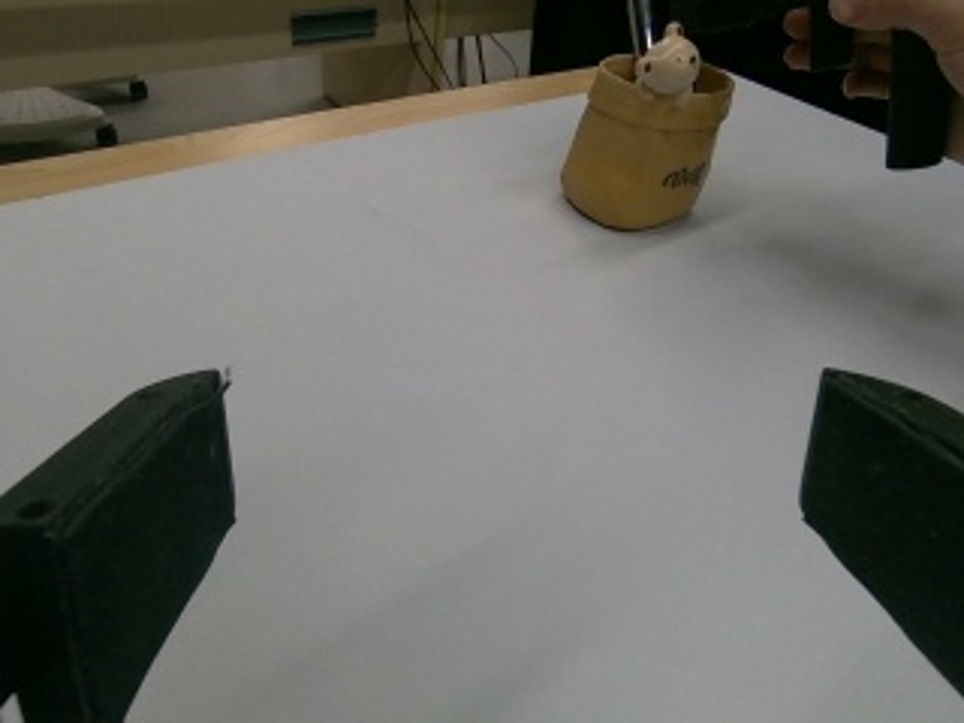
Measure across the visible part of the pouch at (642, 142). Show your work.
Real span ≈ 7.5 cm
Endpoints: (580, 121), (708, 164)
Span in pixels = √((708 − 580)² + (164 − 121)²) = 135 px
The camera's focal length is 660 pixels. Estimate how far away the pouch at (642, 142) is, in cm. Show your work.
Distance = focal length × real span ÷ span in pixels = 660 × 7.5 ÷ 135 = 36.7 cm
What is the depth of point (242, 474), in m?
0.225
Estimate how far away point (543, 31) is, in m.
1.456
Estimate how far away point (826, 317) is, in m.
0.327
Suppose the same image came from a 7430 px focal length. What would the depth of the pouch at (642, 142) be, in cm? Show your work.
Distance = focal length × real span ÷ span in pixels = 7430 × 7.5 ÷ 135 = 412.8 cm
